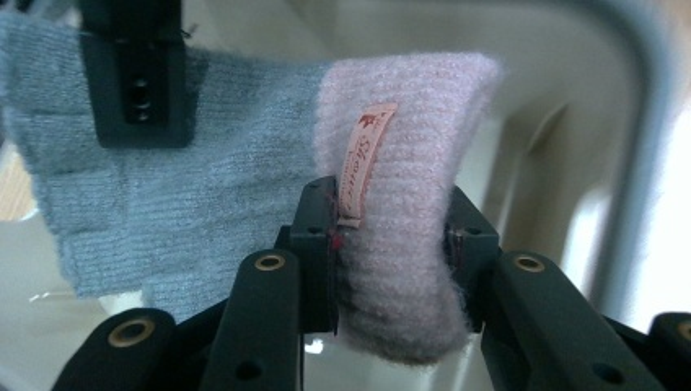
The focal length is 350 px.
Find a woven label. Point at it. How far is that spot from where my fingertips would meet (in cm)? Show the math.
Where the fingertips would meet: at (377, 216), depth ~ 11.2 cm
Woven label: at (370, 126), depth ~ 9.6 cm
Ahead = object depth - fingertip depth = 9.6 - 11.2 = -1.6 cm
Right of the fingertips ~ -0.3 cm
Down from the fingertips ~ -2.5 cm
Straight-line distance = sqrt(ahead**2 + right**2 + down**2) = sqrt((-1.6)**2 + (-0.3)**2 + (-2.5)**2) = 3.0 cm
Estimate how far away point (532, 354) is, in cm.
5.3
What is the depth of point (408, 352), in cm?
8.2
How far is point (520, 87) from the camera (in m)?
0.176
